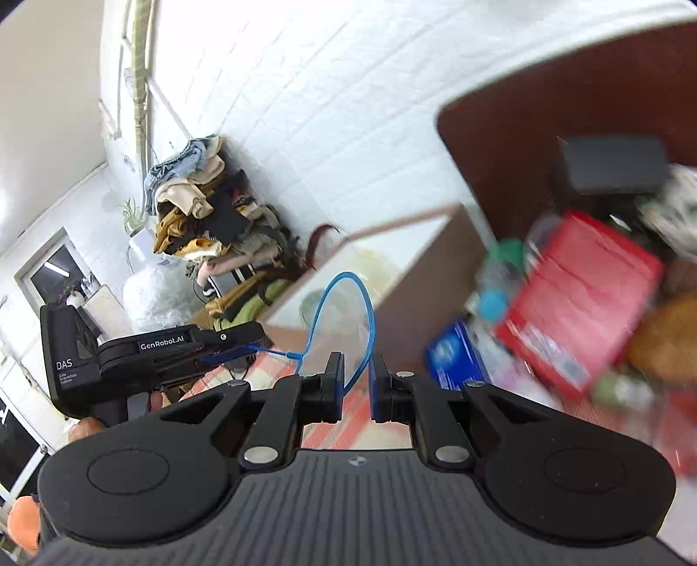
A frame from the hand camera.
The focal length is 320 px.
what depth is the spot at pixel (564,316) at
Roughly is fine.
226mm
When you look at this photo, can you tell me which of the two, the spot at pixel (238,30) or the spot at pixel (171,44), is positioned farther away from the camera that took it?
the spot at pixel (171,44)
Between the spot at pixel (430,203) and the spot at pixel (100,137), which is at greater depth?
the spot at pixel (100,137)
